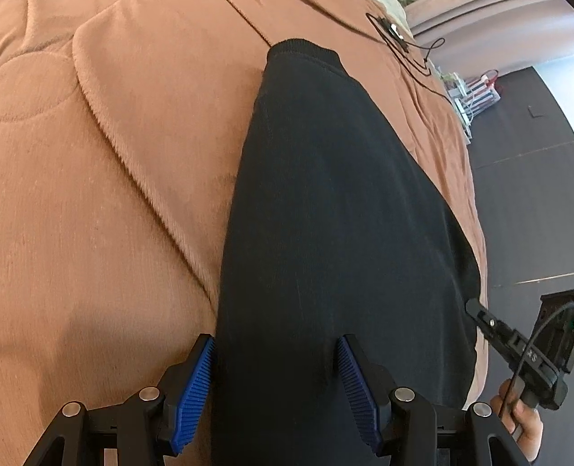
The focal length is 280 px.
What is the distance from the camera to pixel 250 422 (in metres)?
0.10

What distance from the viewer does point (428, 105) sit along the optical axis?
0.49 meters

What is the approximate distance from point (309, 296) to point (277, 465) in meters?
0.08

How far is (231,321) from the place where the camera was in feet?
0.35

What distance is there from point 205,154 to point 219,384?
109 mm

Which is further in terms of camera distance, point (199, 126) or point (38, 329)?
point (199, 126)

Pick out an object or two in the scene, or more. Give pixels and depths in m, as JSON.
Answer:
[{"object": "brown blanket", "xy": [70, 224], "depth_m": 0.085}, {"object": "black garment", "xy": [341, 203], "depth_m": 0.156}]

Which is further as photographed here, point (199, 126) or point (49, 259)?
point (199, 126)

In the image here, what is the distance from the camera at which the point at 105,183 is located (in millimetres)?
99

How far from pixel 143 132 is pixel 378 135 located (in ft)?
0.58

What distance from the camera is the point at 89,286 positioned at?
0.09 meters

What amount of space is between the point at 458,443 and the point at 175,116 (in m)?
0.18

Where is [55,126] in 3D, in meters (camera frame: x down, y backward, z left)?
(-0.053, -0.087, 0.102)

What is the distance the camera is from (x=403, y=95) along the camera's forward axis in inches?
16.27

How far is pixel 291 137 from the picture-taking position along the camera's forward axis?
5.83 inches

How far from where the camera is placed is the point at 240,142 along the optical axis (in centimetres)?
15.2

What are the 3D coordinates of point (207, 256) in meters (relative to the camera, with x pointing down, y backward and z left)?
(0.010, -0.121, 0.035)
